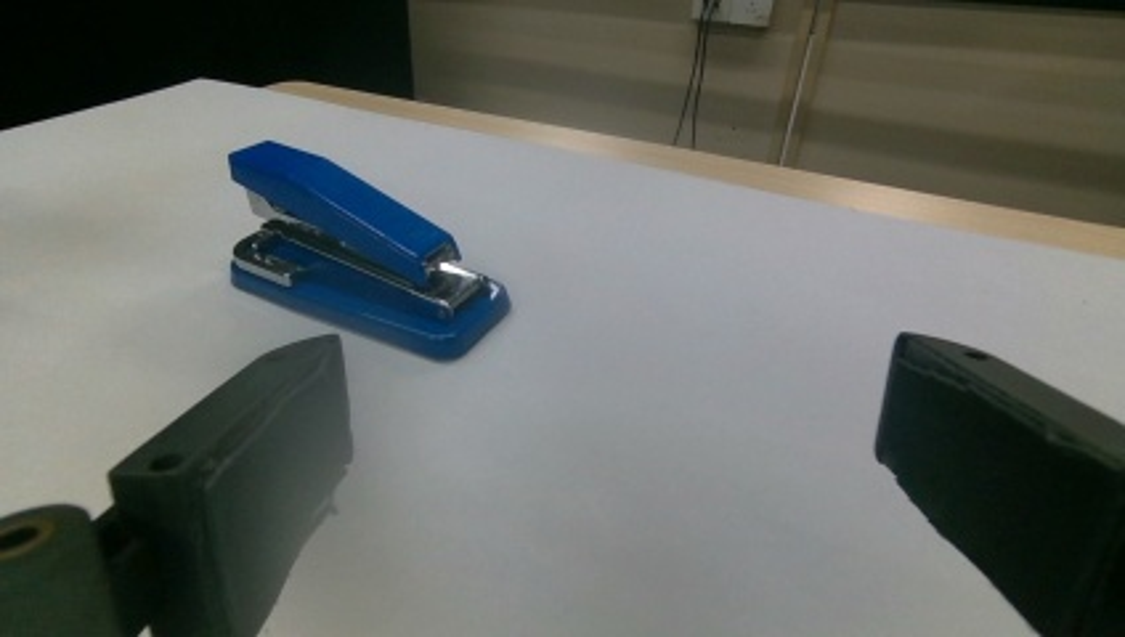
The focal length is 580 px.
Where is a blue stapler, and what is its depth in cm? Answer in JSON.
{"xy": [346, 258], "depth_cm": 24.7}
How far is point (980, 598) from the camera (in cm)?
15.3
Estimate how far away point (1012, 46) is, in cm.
113.3
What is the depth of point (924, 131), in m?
1.265
